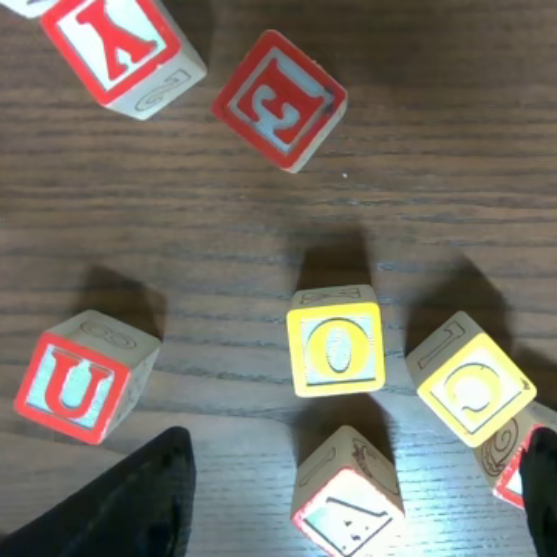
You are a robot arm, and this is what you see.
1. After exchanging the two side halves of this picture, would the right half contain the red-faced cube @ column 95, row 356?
yes
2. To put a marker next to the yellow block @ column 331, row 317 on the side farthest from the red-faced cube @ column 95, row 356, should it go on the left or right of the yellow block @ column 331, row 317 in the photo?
right
